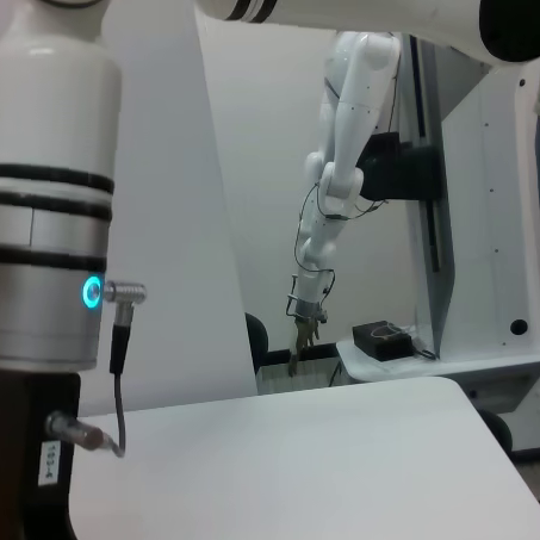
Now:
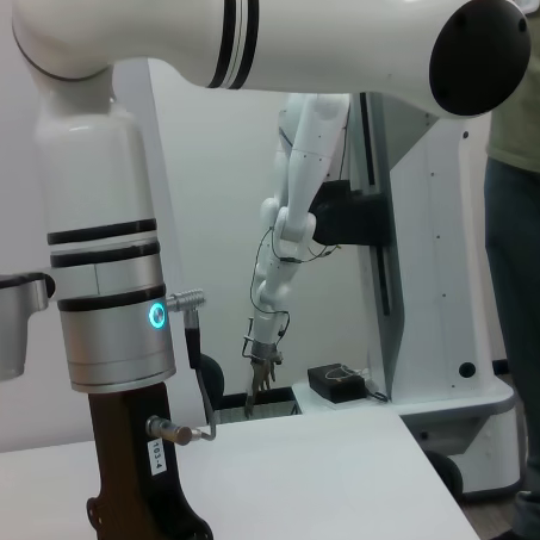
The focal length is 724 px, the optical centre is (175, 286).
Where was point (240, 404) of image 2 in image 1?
[284, 360]
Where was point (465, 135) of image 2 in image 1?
[521, 83]
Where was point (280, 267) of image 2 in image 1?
[326, 224]
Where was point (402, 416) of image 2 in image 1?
[450, 375]
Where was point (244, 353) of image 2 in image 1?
[288, 311]
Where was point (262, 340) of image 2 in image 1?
[307, 298]
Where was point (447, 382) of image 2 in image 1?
[498, 339]
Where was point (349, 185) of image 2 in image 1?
[399, 137]
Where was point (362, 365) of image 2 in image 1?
[410, 322]
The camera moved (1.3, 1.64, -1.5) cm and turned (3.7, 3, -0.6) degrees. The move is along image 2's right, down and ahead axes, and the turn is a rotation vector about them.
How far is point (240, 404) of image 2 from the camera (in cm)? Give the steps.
Match in image 1: (284, 360)
Lens distortion: small
With the camera's turn undone = (284, 360) rotated by (-3.7, -3, 0.6) degrees = (245, 408)
Parallax in x = 245 - 240 = 5 px, too small to triangulate
Depth by eye ≈ 280.5 cm
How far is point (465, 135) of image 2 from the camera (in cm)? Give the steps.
Match in image 1: (521, 83)
Lens distortion: small
With the camera's turn undone = (521, 83) rotated by (-3.7, -3, 0.6) degrees = (472, 140)
Parallax in x = 472 - 465 = 7 px, too small to triangulate
Depth by eye ≈ 189.8 cm
